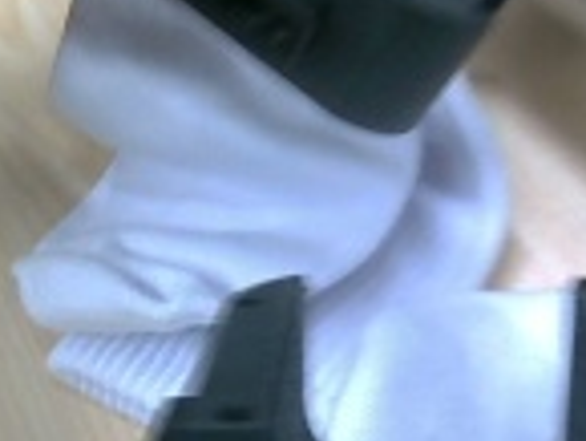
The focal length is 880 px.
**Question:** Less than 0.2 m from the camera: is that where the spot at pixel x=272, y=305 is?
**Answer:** Yep.

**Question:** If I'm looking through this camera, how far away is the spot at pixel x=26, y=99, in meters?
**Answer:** Approx. 0.253 m.

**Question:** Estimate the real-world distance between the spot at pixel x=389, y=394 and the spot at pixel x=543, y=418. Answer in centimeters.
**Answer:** Approx. 2.7 cm.

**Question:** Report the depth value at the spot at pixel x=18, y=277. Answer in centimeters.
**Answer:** Approx. 20.7 cm.

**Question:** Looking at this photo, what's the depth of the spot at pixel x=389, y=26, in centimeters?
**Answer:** Approx. 11.2 cm.

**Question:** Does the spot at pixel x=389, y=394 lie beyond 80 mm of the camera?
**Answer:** Yep.

